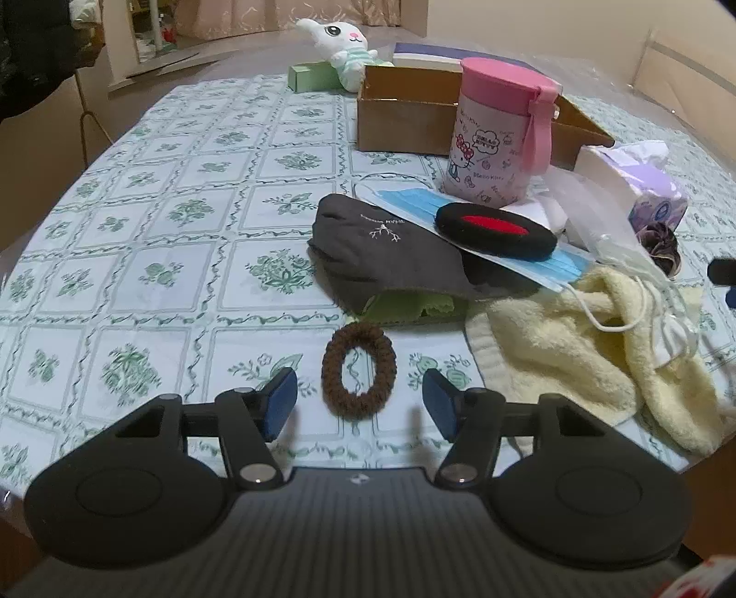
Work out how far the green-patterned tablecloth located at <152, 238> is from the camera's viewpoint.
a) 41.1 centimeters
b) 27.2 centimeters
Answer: b
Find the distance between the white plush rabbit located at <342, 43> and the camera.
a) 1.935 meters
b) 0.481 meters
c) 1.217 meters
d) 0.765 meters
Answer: b
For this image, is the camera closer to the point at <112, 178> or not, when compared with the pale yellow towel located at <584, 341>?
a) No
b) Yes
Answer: a
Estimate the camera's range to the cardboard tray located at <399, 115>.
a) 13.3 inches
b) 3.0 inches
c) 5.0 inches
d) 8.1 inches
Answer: a
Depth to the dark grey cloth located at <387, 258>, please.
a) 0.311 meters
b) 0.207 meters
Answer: b
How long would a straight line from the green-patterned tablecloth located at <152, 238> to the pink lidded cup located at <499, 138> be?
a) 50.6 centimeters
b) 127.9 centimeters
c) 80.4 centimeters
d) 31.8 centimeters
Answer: d
